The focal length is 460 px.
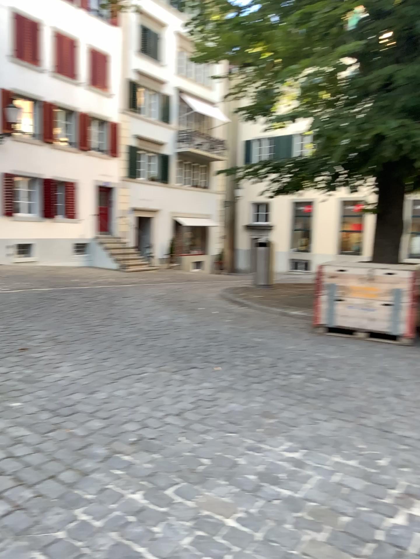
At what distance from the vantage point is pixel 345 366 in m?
4.60

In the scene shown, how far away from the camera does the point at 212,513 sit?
6.84 feet

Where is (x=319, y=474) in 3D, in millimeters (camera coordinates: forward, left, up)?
(2479, -588, -1071)

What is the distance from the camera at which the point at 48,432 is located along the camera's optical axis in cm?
282

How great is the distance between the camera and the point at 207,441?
279 cm

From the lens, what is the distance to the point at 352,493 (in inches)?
91.1

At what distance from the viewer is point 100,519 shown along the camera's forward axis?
199cm

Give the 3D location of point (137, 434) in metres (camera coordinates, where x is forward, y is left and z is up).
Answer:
(2.83, 0.43, -0.98)

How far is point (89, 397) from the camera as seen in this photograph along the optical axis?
3.41 m

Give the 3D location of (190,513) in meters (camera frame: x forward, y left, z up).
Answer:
(2.07, 0.08, -1.07)

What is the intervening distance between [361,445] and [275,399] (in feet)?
2.73

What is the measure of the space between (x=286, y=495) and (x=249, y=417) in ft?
3.14

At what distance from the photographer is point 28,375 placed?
151 inches

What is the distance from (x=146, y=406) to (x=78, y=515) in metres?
1.29

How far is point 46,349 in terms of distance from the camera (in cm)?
462
